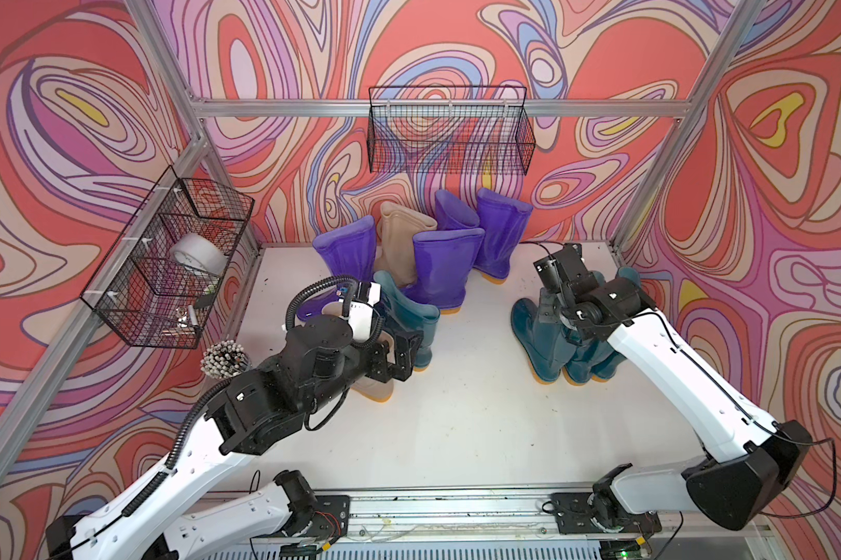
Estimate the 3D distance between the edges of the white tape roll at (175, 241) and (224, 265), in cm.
11.5
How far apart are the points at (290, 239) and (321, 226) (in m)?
0.128
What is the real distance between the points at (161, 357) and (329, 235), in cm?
45.2
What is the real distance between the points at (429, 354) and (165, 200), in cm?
65.7
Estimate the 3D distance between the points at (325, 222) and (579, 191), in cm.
77.8
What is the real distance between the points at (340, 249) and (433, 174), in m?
0.384
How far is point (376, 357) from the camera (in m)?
0.533
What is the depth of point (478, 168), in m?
1.073
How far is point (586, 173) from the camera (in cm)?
108.2
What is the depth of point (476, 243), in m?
0.910
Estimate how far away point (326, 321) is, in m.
0.453
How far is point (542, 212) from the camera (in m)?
1.184
